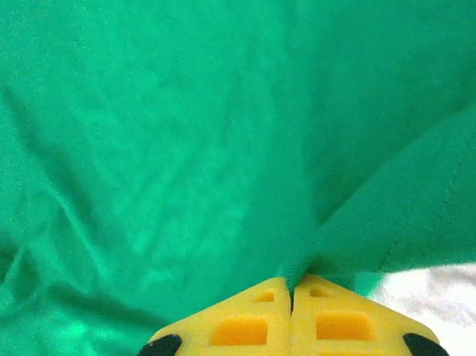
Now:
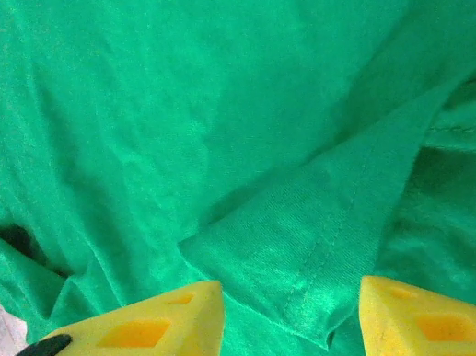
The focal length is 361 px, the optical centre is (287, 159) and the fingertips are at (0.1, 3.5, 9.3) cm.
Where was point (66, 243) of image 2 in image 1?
[17, 217]
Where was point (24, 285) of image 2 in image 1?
out of view
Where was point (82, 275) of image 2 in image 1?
[40, 233]
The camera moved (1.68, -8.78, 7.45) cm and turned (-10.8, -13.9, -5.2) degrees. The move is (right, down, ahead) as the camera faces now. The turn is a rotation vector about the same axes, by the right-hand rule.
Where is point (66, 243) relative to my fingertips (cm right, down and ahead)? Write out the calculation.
Same point in image 1: (17, 217)
Lens distortion: small
Without the rotation = (17, 217) rotated by (10.8, 13.9, 5.2) degrees = (135, 128)
Disparity in y = 128 - 243 = -115 px
Pixels from centre = 128 - 159 = -31 px
Depth = (focal length * move down - pixels from centre * move ahead) / disparity = (361 * (-8.78) - (-31) * 7.45) / (-115) = (-3169.58 - (-230.95)) / (-115) = -2938.63 / (-115) = 25.6 cm
Right of the camera: about -15.9 cm
Down from the camera: about 6.0 cm
Offset = (right, down, depth) - fingertips = (-15.9, 6.0, 25.6) - (0.1, 3.5, 9.3) = (-16.0, 2.5, 16.3) cm
Between the fingers? no
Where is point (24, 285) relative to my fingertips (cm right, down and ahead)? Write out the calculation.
Same point in image 1: out of view, so can't triangulate
Depth: about 26.2 cm
Right of the camera: about -19.4 cm
Down from the camera: about 9.3 cm
Offset = (right, down, depth) - fingertips = (-19.4, 9.3, 26.2) - (0.1, 3.5, 9.3) = (-19.5, 5.8, 16.9) cm
Between the fingers? no
